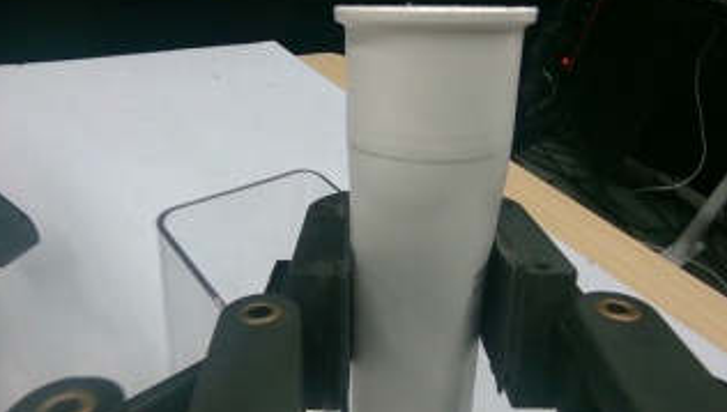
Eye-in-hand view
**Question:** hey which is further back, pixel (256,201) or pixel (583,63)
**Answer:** Pixel (583,63)

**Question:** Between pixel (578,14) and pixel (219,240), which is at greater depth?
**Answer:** Pixel (578,14)

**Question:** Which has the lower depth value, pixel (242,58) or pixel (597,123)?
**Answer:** Pixel (242,58)

